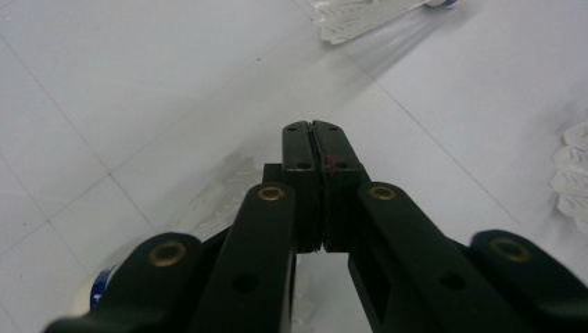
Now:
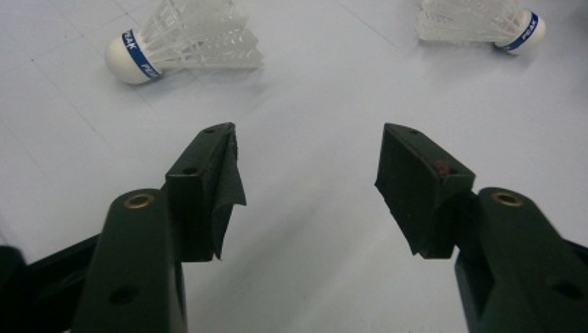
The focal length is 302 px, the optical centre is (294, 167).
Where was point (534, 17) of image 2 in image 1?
out of view
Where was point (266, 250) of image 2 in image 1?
out of view
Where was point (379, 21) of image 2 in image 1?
[490, 167]
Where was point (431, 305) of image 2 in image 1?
out of view
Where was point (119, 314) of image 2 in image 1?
on the gripper
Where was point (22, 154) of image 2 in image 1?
out of view
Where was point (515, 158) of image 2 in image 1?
out of view
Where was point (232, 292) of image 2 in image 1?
out of view
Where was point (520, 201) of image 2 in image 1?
on the gripper
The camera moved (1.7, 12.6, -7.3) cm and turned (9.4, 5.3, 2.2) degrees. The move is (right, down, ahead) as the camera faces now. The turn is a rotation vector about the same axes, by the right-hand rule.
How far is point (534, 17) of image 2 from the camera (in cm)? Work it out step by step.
Match in image 1: out of view, so can't triangulate
Depth: about 19.7 cm
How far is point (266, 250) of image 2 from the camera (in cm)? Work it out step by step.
Match in image 1: out of view, so can't triangulate
Depth: about 14.7 cm
